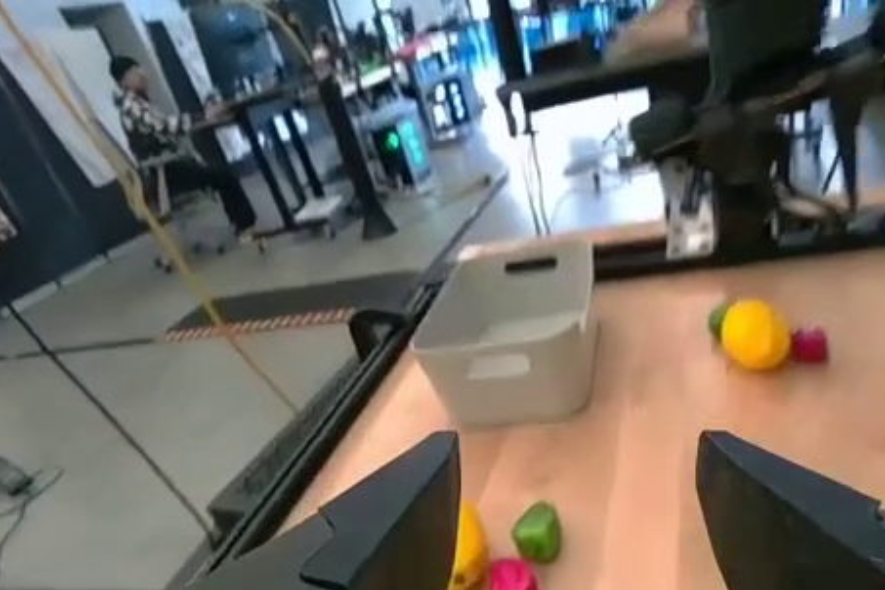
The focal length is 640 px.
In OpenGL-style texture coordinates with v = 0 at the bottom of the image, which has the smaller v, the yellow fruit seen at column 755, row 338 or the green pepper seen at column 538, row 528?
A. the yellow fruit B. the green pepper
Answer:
B
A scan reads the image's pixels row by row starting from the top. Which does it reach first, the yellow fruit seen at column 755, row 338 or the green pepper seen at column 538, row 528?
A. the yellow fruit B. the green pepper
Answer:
A
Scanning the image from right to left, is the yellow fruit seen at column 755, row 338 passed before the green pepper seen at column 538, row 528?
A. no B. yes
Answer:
B
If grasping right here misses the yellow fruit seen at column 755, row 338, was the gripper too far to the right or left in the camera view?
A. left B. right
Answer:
A
